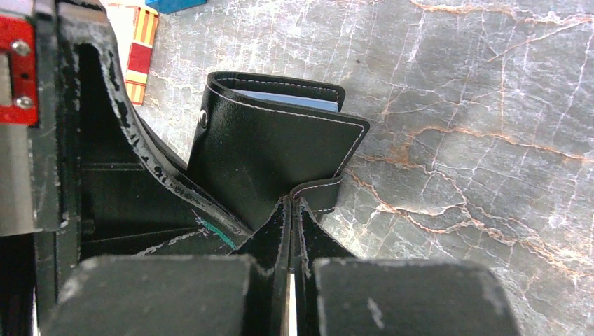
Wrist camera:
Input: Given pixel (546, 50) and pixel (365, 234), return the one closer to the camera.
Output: Pixel (546, 50), it seems.
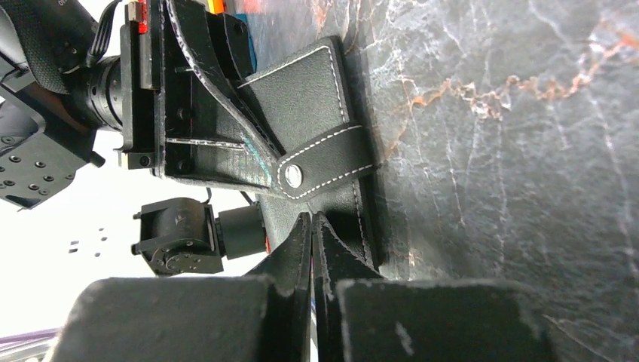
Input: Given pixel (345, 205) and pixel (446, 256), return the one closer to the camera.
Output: Pixel (446, 256), it seems.
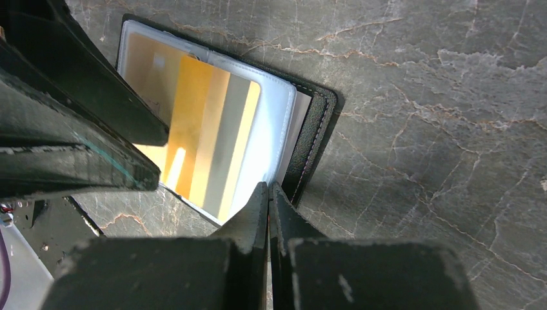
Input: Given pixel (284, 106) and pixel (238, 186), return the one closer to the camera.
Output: Pixel (284, 106), it seems.
